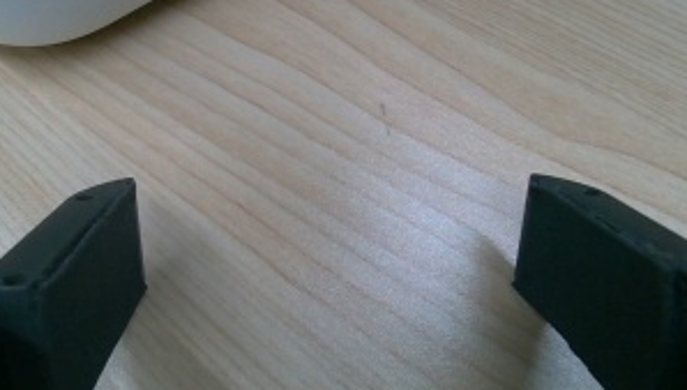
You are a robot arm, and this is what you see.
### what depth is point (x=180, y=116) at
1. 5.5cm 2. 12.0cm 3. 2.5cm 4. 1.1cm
2

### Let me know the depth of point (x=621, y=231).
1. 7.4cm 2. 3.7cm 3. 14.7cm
1

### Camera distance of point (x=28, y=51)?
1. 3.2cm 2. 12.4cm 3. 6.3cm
2

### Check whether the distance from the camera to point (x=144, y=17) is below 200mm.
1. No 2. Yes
2

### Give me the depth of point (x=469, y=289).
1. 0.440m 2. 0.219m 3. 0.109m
3

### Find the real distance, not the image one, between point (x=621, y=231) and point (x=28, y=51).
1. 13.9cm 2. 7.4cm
1

